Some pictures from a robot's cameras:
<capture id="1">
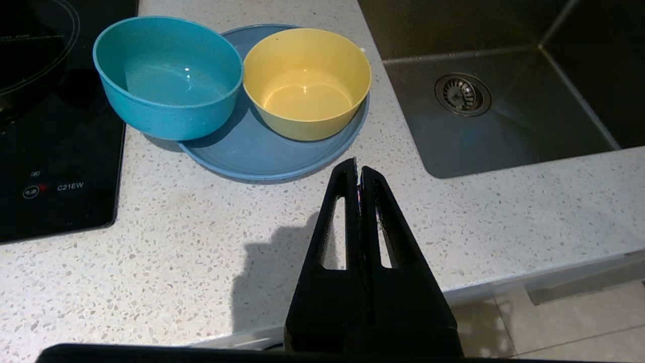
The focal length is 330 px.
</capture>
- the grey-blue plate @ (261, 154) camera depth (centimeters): 30.1
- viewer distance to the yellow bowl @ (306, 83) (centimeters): 33.4
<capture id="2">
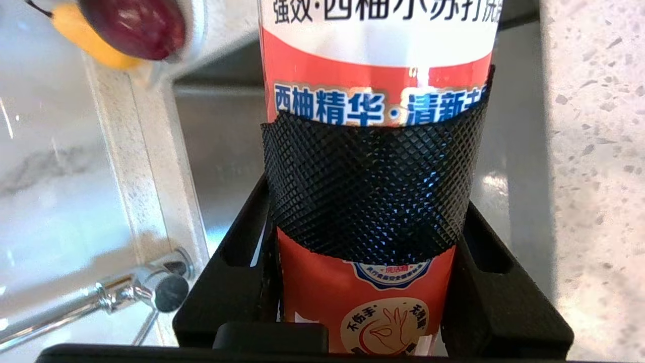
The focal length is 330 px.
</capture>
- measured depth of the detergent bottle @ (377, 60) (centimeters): 6.5
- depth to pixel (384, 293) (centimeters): 8.4
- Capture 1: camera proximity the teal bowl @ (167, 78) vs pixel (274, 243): pixel (274, 243)
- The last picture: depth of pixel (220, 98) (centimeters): 46.0
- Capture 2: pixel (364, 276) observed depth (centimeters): 8.2
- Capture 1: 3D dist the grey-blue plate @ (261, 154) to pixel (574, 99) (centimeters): 68.6
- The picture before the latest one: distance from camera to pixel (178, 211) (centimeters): 27.2
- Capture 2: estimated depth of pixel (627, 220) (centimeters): 13.9
